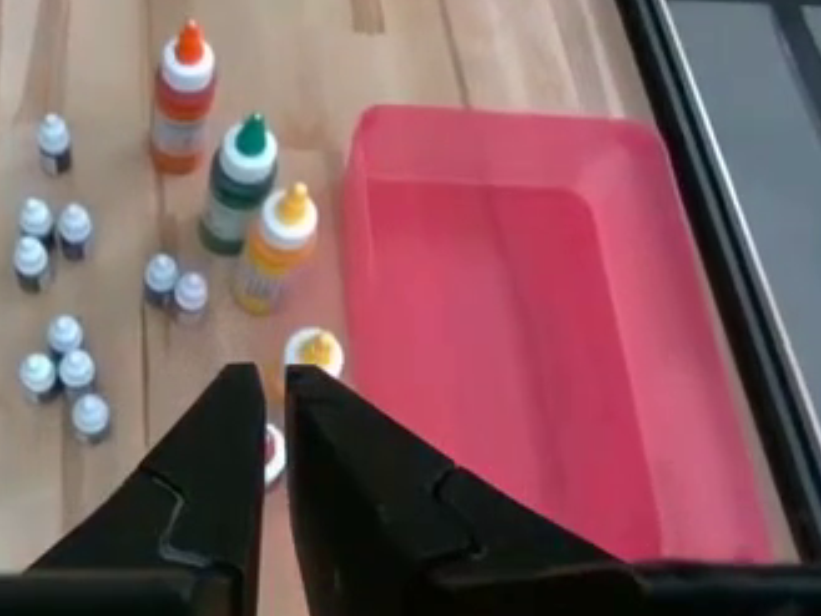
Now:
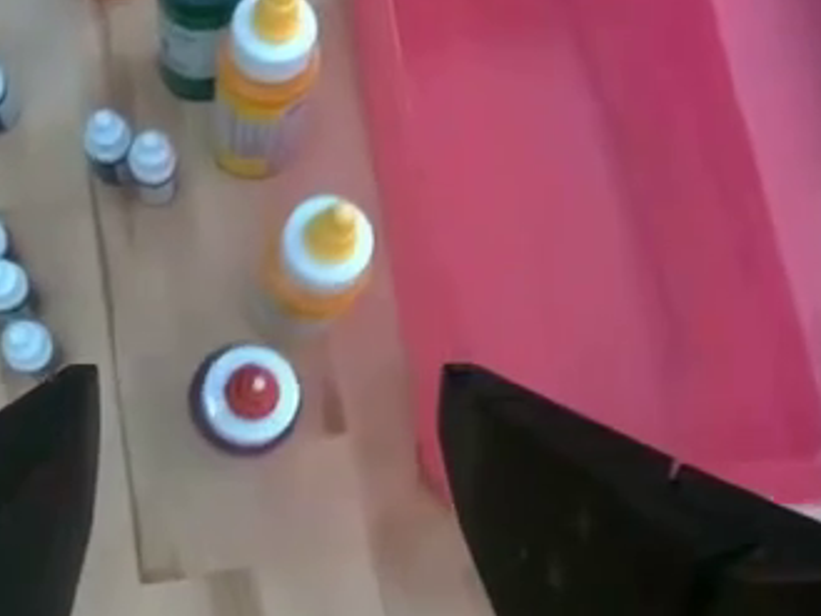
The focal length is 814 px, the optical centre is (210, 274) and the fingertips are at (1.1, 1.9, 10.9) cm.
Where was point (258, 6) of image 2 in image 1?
[280, 201]
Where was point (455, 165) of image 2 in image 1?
[405, 319]
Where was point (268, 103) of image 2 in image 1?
[279, 264]
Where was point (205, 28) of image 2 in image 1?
[240, 208]
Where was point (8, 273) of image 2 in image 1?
[85, 360]
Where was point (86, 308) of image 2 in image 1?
[129, 392]
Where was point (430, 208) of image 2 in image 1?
[385, 347]
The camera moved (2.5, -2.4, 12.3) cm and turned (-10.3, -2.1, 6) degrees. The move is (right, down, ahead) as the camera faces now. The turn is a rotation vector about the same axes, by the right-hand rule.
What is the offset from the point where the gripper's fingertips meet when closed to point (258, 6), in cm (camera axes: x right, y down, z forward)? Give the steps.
Match in image 1: (280, 201)
Lens distortion: small
With the camera's turn undone = (280, 201) rotated by (10.3, 2.1, -6) degrees = (297, 40)
Disparity in x = 297 - 258 = 39 px
Pixels from centre = 297 - 210 = 87 px
Depth = (focal length × move right - pixels from centre × move ahead) / disparity = (814 × 2.5 - 87 × 12.3) / 39 = (2035 - 1070.1) / 39 = 964.9 / 39 = 24.7 cm
Right of the camera = (x - centre x) × depth / focal length = (258 - 210) × 24.7 / 814 = 1.5 cm
Down from the camera = (y - centre y) × depth / focal length = (6 - 274) × 24.7 / 814 = -8.1 cm
Offset = (right, down, depth) - fingertips = (1.5, -8.1, 24.7) - (1.1, 1.9, 10.9) = (0.4, -10.0, 13.8) cm
Between the fingers? no
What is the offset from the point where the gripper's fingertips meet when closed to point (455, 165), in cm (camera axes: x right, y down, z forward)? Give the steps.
Match in image 1: (405, 319)
Lens distortion: small, but the shift is too small to rely on once the turn is undone
Depth ≈ 34.8 cm
Right of the camera = (x - centre x) × depth / focal length = (455 - 210) × 34.8 / 814 = 10.5 cm
Down from the camera = (y - centre y) × depth / focal length = (165 - 274) × 34.8 / 814 = -4.7 cm
Offset = (right, down, depth) - fingertips = (10.5, -4.7, 34.8) - (1.1, 1.9, 10.9) = (9.4, -6.6, 23.9) cm
Between the fingers? no
